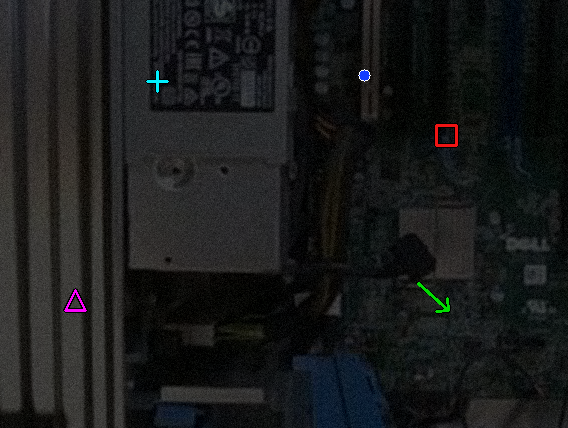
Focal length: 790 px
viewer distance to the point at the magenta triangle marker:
50 centimeters
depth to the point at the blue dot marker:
46 centimeters
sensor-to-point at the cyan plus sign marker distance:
33 centimeters
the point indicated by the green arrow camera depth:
47 centimeters
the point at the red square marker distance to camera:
46 centimeters
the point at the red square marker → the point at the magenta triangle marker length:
25 centimeters
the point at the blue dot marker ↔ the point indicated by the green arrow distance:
15 centimeters
